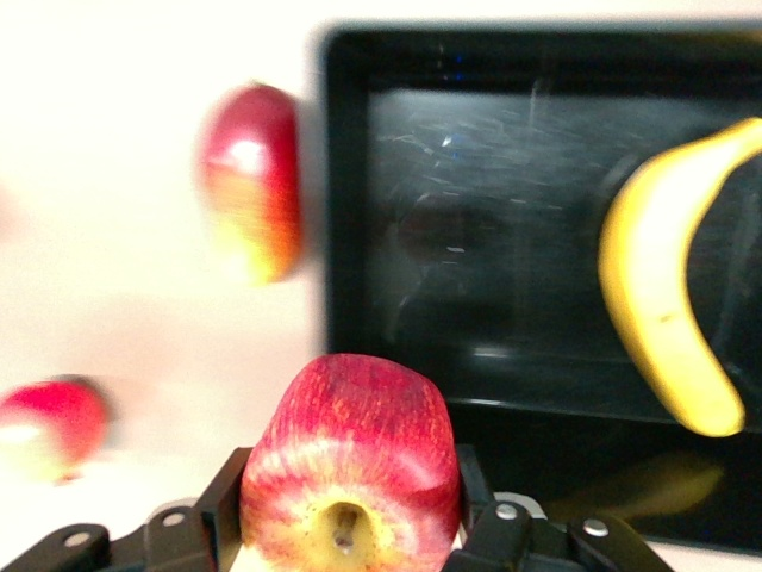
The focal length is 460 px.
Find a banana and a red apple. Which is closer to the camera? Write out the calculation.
Banana: pixel (660, 207), depth ≈ 24.1 cm
Red apple: pixel (54, 420), depth ≈ 34.3 cm
Compare the depths: 24.1 < 34.3
Closer to the camera: banana
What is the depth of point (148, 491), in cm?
42.3
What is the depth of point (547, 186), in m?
0.280
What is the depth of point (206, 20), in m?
0.276
